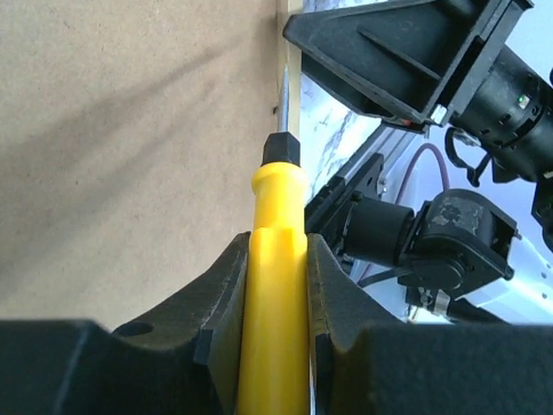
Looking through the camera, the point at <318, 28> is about 21.4 cm away.
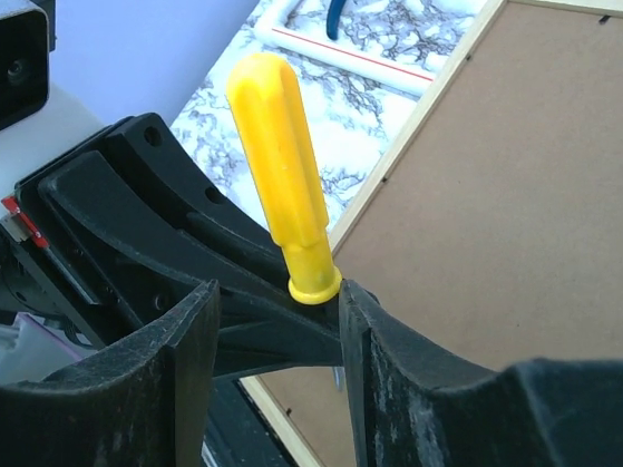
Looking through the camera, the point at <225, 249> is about 16.4 cm away.
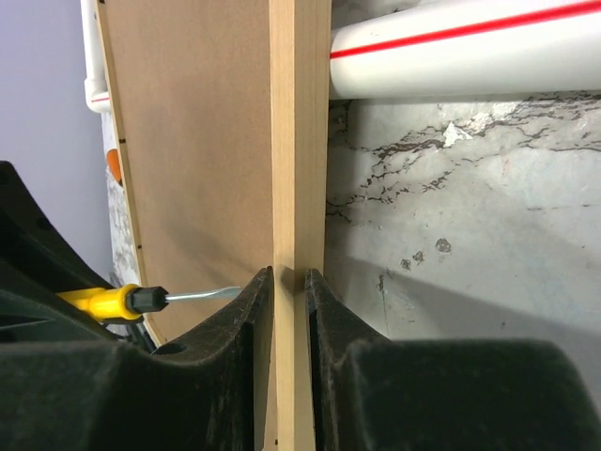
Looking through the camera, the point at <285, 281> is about 15.0 cm away.
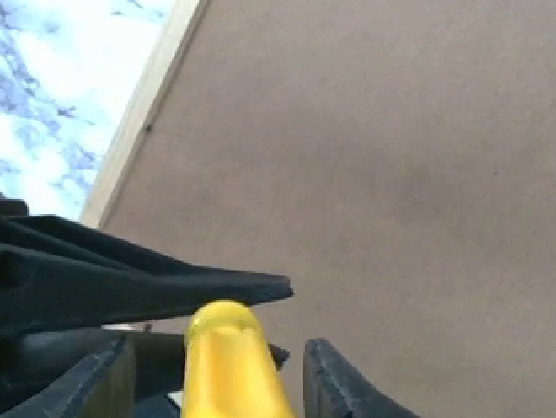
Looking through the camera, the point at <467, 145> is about 27.6 cm away.
